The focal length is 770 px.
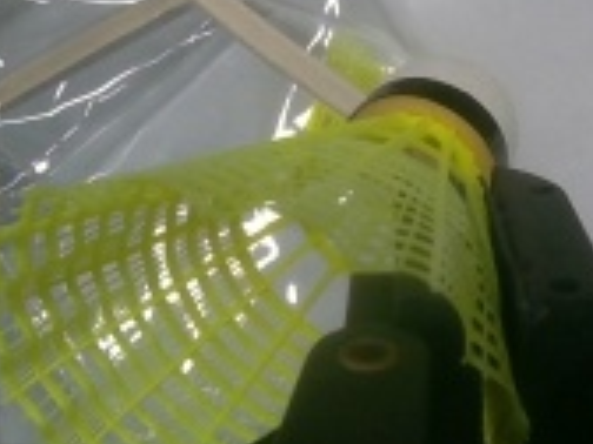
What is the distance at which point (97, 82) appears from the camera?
1.218ft

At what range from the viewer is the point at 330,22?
37.2 cm

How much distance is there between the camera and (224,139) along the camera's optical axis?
0.369 metres

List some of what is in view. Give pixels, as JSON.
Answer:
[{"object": "yellow shuttlecock", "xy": [234, 276]}]

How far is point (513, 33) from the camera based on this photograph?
0.369m

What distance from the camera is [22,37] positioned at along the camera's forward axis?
0.374m

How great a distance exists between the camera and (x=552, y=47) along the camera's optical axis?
36.8cm

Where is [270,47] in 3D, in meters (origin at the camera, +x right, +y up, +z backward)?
(-0.006, 0.040, -0.177)

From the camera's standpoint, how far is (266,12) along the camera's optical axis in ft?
1.225

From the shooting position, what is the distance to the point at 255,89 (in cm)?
37.1

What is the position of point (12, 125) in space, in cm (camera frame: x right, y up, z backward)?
(-12.9, 4.5, -37.0)
